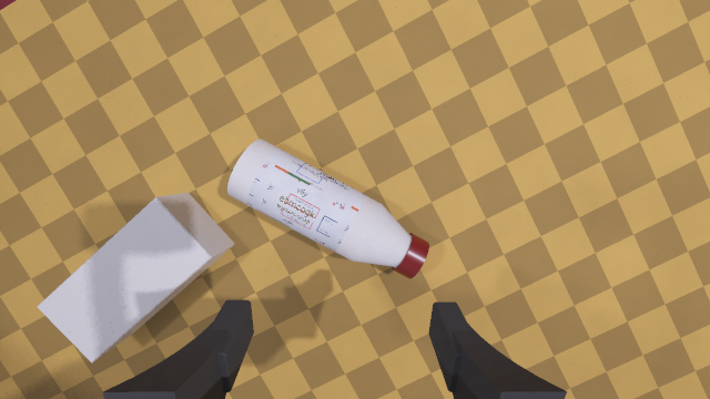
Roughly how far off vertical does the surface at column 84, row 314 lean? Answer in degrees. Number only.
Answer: 90
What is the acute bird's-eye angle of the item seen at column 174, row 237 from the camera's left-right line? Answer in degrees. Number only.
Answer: 41
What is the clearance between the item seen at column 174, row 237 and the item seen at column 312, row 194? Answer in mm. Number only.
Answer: 34
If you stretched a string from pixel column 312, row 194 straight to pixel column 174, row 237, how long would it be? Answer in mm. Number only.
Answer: 98
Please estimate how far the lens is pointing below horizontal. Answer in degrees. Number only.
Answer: 84
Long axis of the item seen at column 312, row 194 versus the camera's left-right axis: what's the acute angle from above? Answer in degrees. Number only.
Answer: 28
